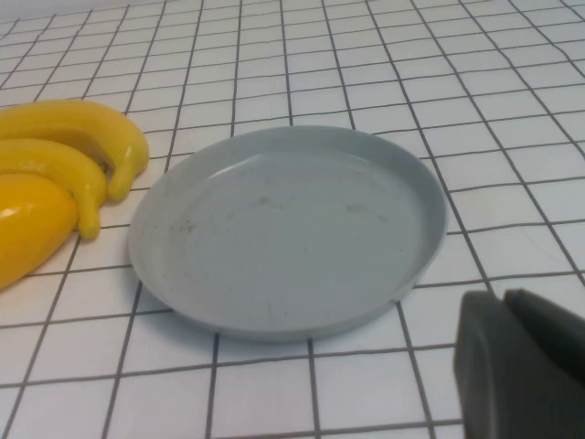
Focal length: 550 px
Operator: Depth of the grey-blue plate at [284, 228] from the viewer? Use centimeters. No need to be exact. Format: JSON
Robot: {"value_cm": 35}
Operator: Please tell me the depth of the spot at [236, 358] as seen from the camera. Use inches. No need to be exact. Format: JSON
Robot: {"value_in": 11}
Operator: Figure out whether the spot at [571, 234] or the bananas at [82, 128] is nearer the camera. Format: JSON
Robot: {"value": "spot at [571, 234]"}
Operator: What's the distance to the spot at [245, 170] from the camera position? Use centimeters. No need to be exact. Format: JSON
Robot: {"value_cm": 41}
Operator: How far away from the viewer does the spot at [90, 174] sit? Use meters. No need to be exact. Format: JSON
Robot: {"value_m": 0.39}
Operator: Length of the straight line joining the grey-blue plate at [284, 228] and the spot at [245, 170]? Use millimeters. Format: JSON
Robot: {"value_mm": 73}
